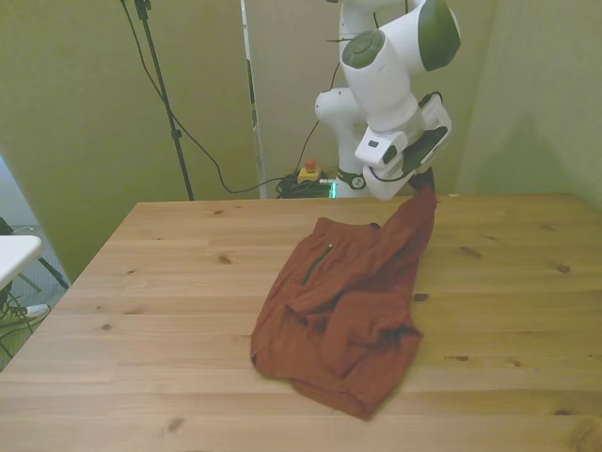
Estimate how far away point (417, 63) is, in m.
0.598
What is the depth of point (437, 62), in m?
0.594
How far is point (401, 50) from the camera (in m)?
0.590
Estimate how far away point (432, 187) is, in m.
0.752
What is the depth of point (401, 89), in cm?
56.1
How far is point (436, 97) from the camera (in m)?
0.670
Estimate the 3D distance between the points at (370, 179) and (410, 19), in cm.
26.0
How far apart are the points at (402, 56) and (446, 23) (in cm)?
7.5
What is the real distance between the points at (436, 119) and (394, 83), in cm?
16.6
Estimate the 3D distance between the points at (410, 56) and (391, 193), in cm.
22.8
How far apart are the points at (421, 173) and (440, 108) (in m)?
0.122
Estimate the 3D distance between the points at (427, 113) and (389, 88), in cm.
13.8
